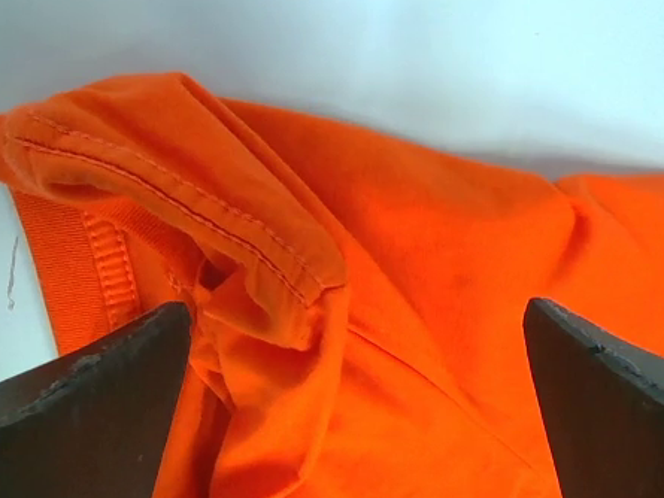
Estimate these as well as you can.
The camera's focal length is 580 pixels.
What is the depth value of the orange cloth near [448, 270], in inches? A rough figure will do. 8 inches
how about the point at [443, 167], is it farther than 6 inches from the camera Yes
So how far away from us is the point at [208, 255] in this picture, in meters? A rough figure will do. 0.18 meters
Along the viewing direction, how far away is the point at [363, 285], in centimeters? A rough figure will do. 20 centimeters
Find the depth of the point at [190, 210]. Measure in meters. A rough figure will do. 0.16 meters
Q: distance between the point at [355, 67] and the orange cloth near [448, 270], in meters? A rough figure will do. 0.08 meters
